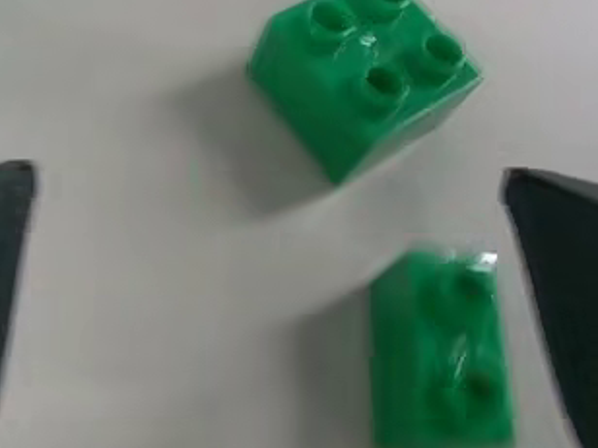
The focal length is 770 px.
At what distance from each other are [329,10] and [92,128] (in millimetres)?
51

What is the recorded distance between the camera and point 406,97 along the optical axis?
146 mm

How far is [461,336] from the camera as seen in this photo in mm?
133

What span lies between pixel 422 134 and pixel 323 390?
0.190ft

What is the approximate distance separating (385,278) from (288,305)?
0.060ft

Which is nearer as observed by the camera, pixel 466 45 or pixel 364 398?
pixel 364 398

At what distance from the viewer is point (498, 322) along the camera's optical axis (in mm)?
135

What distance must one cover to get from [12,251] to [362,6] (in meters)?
0.089

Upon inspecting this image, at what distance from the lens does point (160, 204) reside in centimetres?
14.0

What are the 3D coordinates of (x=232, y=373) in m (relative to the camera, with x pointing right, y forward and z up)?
(-0.012, 0.131, -0.025)

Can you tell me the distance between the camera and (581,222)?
0.091 meters

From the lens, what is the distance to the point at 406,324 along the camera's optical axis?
0.134m

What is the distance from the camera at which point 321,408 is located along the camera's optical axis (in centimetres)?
13.4

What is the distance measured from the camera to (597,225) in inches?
3.43

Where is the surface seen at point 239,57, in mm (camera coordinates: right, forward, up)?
(-12, 158, 35)

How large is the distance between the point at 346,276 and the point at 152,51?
59 mm

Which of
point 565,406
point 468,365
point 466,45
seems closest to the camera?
point 565,406

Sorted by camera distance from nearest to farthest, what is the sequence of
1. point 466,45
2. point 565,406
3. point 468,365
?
1. point 565,406
2. point 468,365
3. point 466,45

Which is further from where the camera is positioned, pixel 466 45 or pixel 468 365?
pixel 466 45

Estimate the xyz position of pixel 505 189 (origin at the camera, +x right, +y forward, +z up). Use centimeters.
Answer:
(2.9, 11.3, 0.5)

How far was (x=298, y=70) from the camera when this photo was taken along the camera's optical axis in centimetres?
14.5

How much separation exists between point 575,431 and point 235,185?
78 mm
